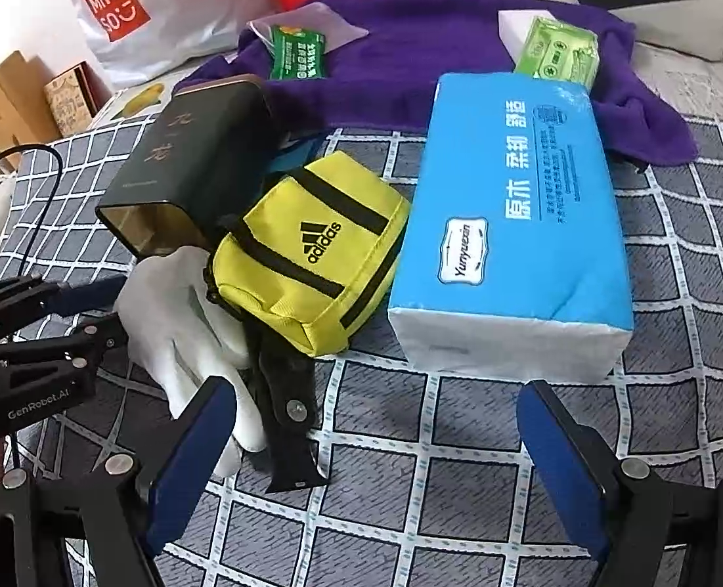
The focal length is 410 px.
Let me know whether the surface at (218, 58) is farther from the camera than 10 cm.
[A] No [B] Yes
[B]
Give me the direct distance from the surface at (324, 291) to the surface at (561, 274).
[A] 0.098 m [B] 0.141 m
[A]
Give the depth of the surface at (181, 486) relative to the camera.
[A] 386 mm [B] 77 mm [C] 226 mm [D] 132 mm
[B]
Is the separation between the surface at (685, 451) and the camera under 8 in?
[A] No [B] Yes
[B]
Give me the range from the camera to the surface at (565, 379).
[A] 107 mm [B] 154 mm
[B]
